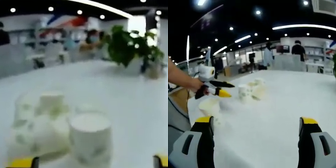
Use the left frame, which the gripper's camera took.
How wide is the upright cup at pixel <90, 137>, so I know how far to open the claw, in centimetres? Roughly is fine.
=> 5 cm.
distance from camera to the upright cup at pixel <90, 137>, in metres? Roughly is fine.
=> 0.14 m.
